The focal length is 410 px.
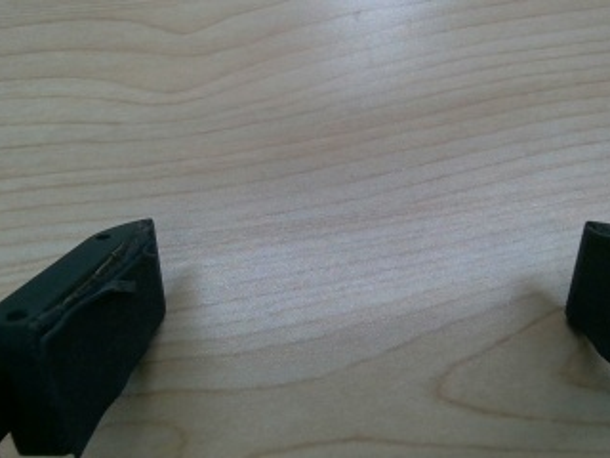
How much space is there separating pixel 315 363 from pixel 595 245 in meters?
0.062

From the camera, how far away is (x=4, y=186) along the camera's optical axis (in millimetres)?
117

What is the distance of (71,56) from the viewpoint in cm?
13.6

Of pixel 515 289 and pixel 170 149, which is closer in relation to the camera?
pixel 515 289

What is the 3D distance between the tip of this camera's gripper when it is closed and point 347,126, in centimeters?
3.7

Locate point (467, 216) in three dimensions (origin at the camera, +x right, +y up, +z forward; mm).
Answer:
(43, 3, 107)

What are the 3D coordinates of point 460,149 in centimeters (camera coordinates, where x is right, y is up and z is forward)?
(4.4, 2.2, 11.5)

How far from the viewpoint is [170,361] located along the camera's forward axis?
0.096 meters

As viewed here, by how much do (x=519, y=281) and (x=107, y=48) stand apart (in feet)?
0.468

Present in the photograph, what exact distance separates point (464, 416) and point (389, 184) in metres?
0.059

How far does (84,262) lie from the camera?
7.1 cm

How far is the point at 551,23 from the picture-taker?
0.132m

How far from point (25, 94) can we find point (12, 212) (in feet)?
0.136

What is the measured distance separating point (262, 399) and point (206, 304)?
0.085ft

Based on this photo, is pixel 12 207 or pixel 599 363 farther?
pixel 12 207

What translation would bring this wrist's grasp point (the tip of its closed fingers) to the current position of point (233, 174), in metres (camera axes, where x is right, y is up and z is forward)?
(-0.035, 0.021, 0.003)

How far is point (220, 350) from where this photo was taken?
0.316 ft

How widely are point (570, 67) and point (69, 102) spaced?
0.156 m

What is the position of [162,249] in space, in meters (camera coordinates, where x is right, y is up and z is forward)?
(-0.036, -0.005, 0.107)

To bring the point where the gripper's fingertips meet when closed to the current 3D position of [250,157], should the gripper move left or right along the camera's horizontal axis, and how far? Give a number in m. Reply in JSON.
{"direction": "left", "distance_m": 0.030}

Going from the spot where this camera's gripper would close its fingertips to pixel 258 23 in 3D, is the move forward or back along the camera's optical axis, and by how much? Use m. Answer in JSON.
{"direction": "forward", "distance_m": 0.026}

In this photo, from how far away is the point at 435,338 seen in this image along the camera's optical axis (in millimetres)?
94

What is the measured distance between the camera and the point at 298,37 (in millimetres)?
135

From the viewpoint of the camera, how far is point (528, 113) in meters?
0.119

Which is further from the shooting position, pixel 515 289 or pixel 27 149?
pixel 27 149
